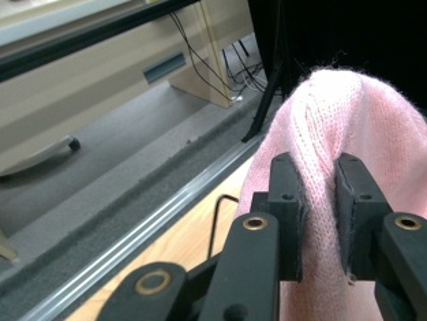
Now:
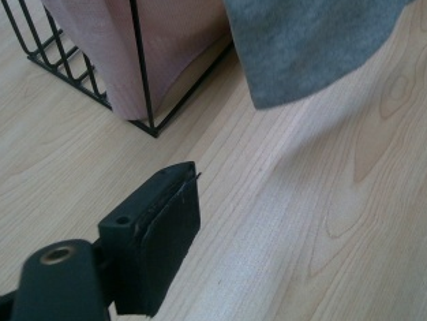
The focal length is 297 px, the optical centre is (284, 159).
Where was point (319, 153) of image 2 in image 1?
out of view
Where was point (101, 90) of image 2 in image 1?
out of view
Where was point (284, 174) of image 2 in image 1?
out of view
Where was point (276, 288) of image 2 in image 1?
out of view
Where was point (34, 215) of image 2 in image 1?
out of view
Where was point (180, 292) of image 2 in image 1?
out of view
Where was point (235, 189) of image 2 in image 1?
out of view
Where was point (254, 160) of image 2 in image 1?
out of view
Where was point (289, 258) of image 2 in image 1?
out of view
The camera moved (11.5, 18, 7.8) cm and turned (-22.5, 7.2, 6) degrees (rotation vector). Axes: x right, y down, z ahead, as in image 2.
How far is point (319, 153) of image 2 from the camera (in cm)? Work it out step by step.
Same point in image 1: out of view, so can't triangulate
Estimated depth ≈ 21.8 cm
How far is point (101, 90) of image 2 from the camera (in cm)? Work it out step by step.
Same point in image 1: out of view, so can't triangulate
Estimated depth ≈ 25.2 cm
